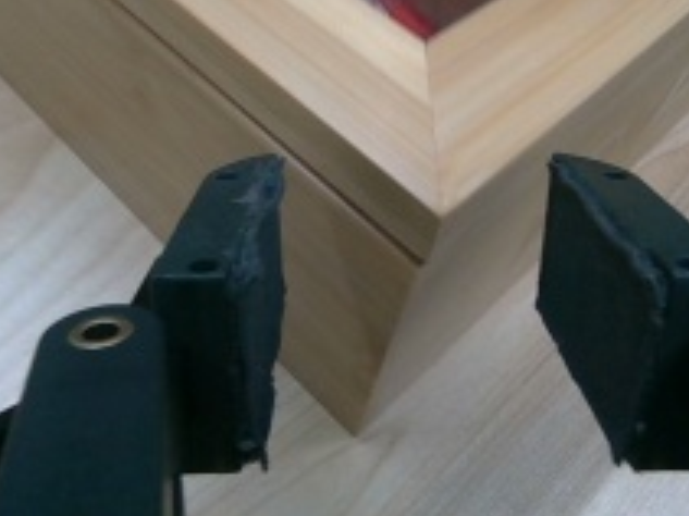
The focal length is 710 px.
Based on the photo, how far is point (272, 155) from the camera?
11.5cm

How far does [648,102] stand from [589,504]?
9.3cm

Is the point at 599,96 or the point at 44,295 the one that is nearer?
the point at 599,96

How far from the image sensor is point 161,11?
11.7 centimetres

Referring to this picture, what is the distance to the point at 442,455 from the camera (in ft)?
0.543

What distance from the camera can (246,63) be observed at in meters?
0.107

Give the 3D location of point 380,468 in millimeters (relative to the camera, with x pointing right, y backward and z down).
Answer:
(8, -162, 48)

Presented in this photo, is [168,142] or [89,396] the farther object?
[168,142]

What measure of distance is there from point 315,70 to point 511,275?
9.0 cm

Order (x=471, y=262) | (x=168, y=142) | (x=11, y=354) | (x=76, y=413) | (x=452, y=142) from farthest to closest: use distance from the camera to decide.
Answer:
(x=11, y=354), (x=168, y=142), (x=471, y=262), (x=452, y=142), (x=76, y=413)

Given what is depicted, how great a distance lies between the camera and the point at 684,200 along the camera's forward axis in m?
0.215

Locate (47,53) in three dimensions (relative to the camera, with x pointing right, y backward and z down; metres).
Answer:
(-0.071, -0.169, -0.049)

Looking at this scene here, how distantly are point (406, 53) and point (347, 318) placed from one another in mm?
49

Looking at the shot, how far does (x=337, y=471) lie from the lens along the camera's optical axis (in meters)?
0.161

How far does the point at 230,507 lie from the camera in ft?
0.506

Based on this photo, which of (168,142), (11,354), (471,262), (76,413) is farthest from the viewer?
(11,354)

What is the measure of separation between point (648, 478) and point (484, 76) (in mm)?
112

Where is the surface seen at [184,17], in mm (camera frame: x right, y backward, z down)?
(-26, -113, -38)

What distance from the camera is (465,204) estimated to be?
0.099m

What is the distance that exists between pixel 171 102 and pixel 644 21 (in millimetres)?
87

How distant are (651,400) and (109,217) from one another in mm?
151

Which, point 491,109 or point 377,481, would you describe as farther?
point 377,481

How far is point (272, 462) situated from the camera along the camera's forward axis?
160mm
